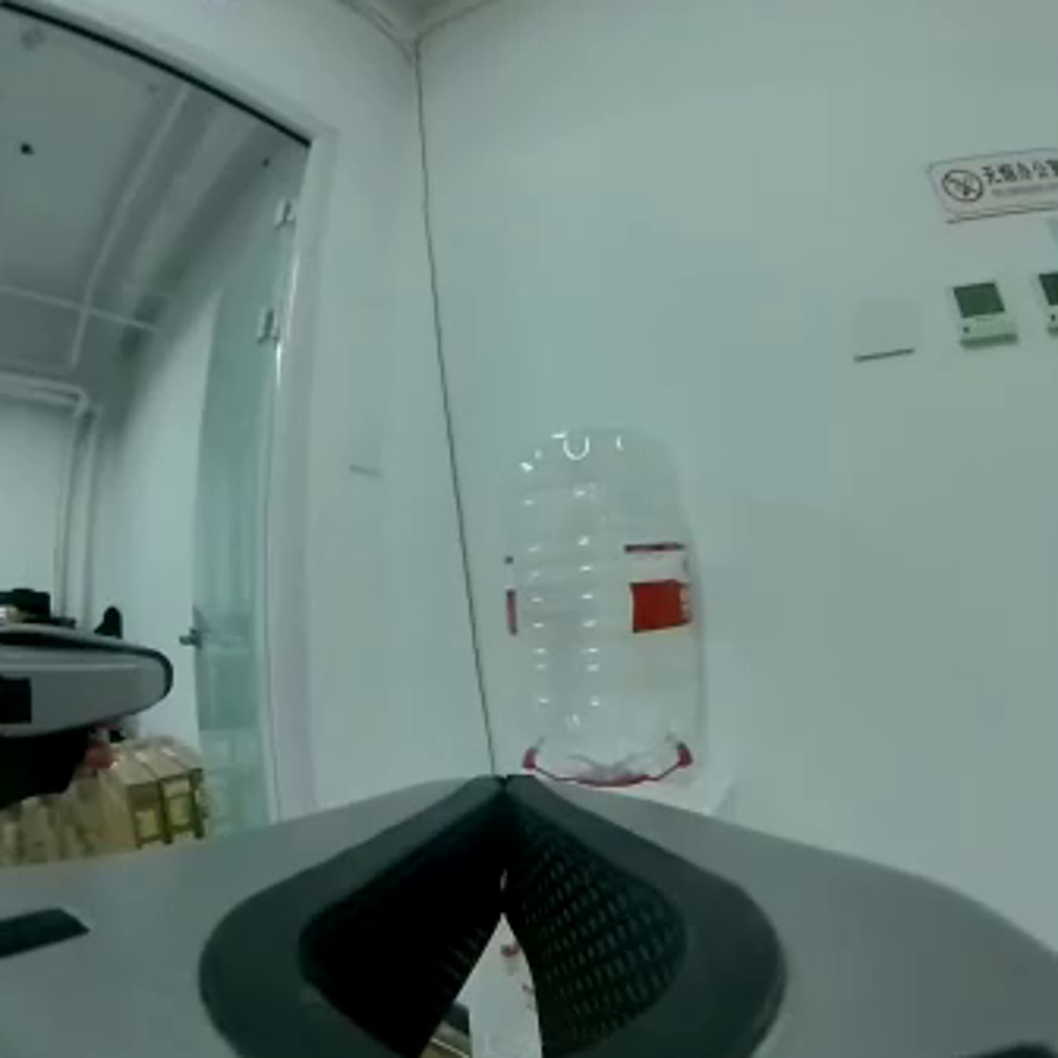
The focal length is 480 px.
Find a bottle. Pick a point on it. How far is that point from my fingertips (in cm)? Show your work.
Where the fingertips would meet: pixel (472, 769), depth ≈ 10.7 cm
Bottle: pixel (609, 675), depth ≈ 53.5 cm
Ahead = object depth - fingertip depth = 53.5 - 10.7 = 42.8 cm
Right of the fingertips ≈ 13.1 cm
Down from the fingertips ≈ 9.8 cm
Straight-line distance = sqrt(ahead^2 + right^2 + down^2) = sqrt(42.8^2 + 13.1^2 + 9.8^2) = 45.8 cm
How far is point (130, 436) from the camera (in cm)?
293.3
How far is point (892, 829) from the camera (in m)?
0.483
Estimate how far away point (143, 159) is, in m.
1.708
